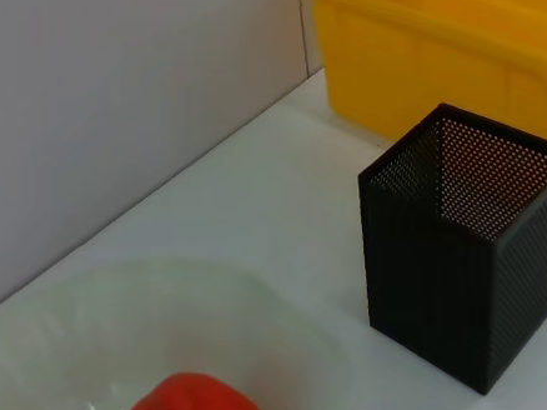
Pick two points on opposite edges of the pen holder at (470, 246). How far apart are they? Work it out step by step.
True span: about 12.7 cm
Opposite edges: (415, 353), (498, 122)
Apparent span = sqrt((498 - 415)^2 + (353 - 122)^2) = 245 px
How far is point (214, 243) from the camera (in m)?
0.487
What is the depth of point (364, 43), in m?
0.497
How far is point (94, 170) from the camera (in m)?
0.490
